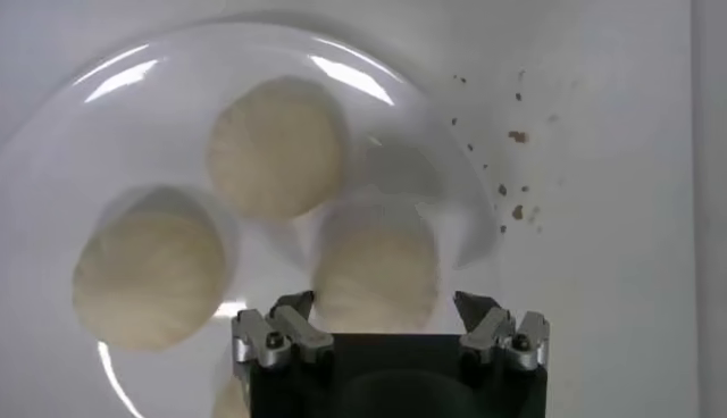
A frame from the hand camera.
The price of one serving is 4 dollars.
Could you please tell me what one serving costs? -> 4 dollars
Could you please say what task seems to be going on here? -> The gripper seems to be picking up or placing one of the pale, bun-like items.
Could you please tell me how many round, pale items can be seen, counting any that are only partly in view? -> There are four, one of which is only just in view at the bottom.
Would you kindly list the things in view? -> There are round, pale bun-like items, a shiny white plate, some small brown specks on a white surface, and a black and silver gripper.
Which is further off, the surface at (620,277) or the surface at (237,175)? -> The surface at (620,277), I'd say.
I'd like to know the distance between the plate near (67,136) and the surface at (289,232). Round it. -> Straight line: 0.14 m.
